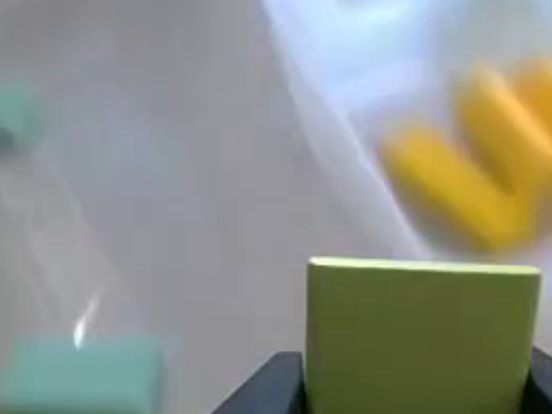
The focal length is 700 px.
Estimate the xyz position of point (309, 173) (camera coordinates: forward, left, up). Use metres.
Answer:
(0.350, -0.017, 0.016)

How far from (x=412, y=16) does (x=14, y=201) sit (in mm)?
224

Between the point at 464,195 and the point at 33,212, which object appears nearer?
the point at 464,195

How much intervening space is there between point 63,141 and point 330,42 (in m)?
0.15

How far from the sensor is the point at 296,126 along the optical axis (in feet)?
1.23

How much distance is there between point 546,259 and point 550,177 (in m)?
0.04

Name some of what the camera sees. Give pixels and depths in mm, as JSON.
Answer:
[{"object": "light green block", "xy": [421, 382], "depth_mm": 90}]

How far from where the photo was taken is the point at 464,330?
89mm

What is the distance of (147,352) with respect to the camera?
28.6 cm

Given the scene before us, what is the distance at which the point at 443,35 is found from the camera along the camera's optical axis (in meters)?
0.38

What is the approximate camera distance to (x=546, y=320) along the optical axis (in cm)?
27.4

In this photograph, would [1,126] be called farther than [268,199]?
Yes

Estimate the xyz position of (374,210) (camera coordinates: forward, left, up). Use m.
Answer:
(0.328, -0.047, -0.002)

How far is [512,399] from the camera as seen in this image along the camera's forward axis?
0.09 m

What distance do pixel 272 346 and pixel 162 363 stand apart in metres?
0.05

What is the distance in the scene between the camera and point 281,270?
315 mm

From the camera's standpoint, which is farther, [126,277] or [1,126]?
[1,126]

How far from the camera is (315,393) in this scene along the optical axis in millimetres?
91
